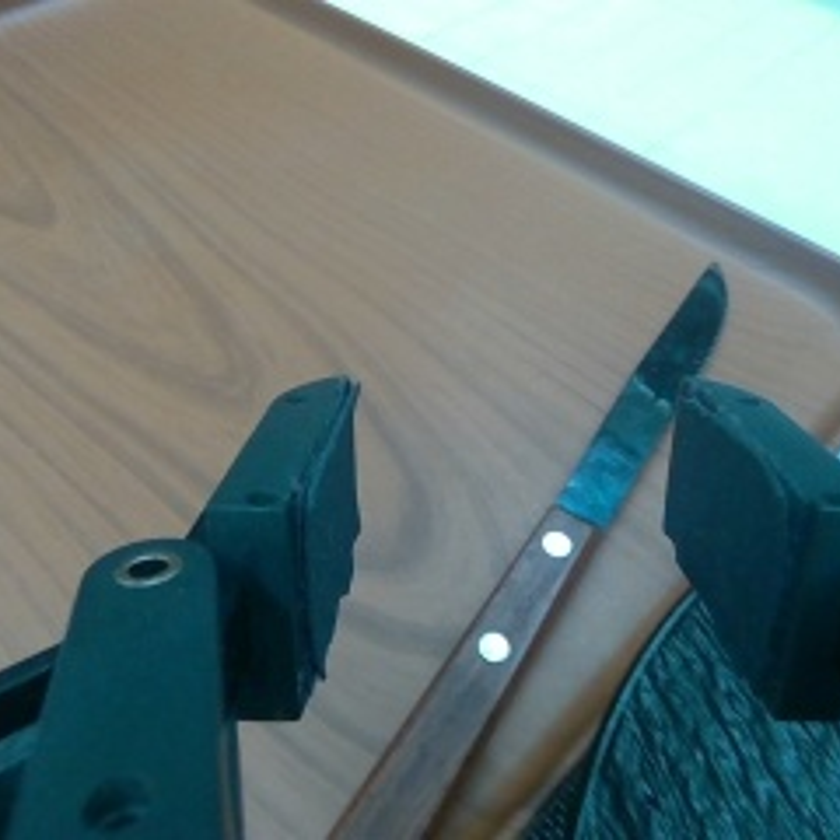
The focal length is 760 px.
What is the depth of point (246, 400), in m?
0.20
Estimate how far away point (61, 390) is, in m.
0.20
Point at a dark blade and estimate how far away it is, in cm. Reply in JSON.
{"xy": [642, 411], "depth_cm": 19.3}
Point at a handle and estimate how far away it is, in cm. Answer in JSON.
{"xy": [400, 796], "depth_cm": 13.1}
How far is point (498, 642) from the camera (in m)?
0.15
